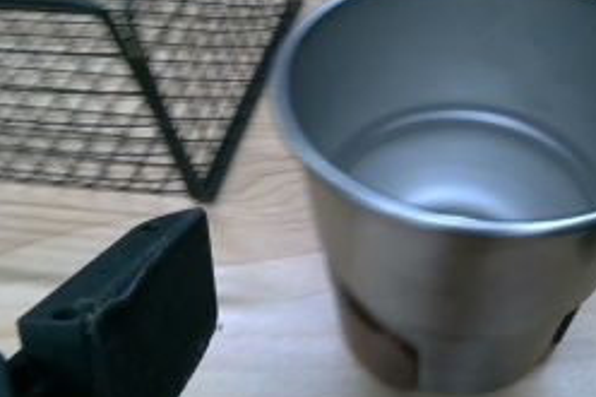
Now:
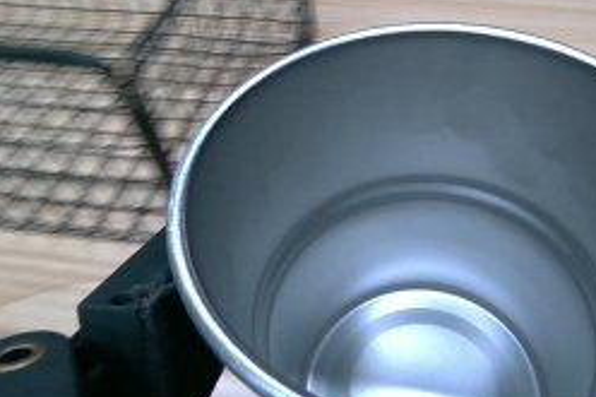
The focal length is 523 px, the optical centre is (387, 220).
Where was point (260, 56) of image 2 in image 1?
[251, 19]
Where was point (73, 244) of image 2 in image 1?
[77, 193]
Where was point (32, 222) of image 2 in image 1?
[38, 174]
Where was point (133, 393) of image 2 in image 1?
on the gripper
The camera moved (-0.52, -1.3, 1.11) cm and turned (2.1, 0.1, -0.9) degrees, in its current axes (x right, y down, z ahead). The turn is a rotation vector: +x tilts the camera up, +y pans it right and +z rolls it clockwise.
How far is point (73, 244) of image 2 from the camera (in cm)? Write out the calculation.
Match in image 1: (77, 193)
Lens distortion: small
With the camera's turn undone = (77, 193) rotated by (-2.1, -0.1, 0.9) degrees = (77, 207)
Parallax in y = 207 - 244 = -37 px
Pixels from centre = 207 - 220 = -13 px
Depth = (focal length * move down - pixels from centre * move ahead) / parallax = (523 * (-1.3) - (-13) * 1.11) / (-37) = (-679.9 - (-14.43)) / (-37) = -665.47 / (-37) = 18.0 cm
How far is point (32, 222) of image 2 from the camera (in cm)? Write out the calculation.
Match in image 1: (38, 174)
Lens distortion: small
With the camera's turn undone = (38, 174) rotated by (-2.1, -0.1, 0.9) degrees = (38, 188)
Parallax in y = 188 - 222 = -34 px
Pixels from centre = 188 - 220 = -32 px
Depth = (focal length * move down - pixels from centre * move ahead) / parallax = (523 * (-1.3) - (-32) * 1.11) / (-34) = (-679.9 - (-35.52)) / (-34) = -644.38 / (-34) = 19.0 cm
